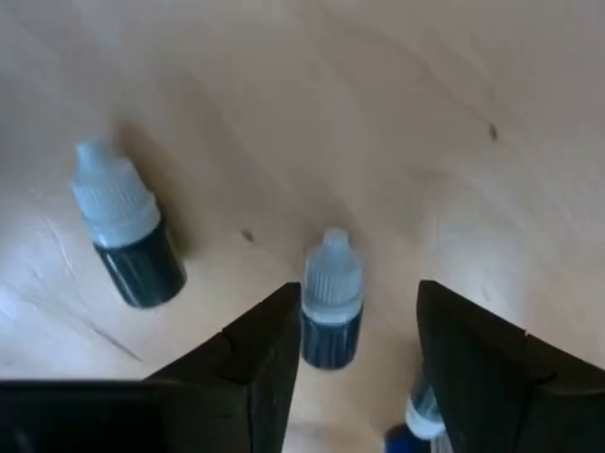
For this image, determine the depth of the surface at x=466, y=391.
76 millimeters
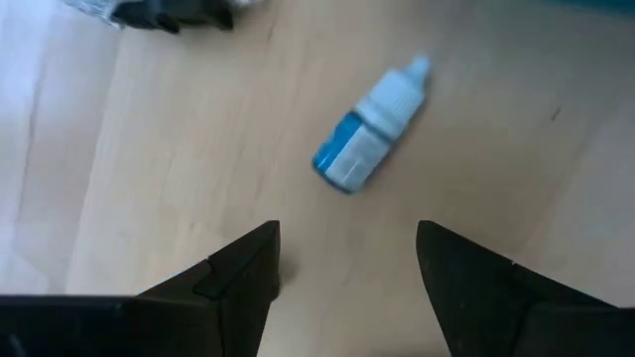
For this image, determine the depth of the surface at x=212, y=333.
55 millimeters
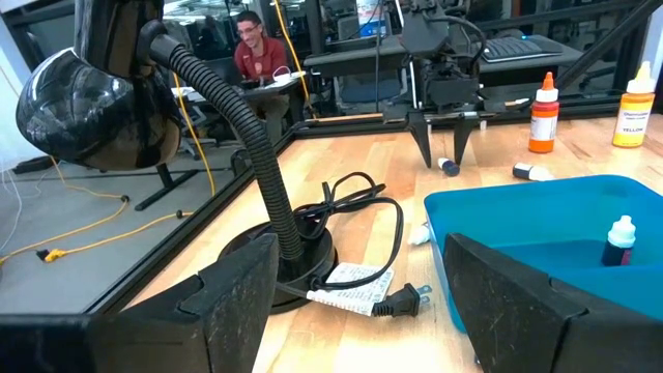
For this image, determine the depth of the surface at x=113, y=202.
3099 millimeters
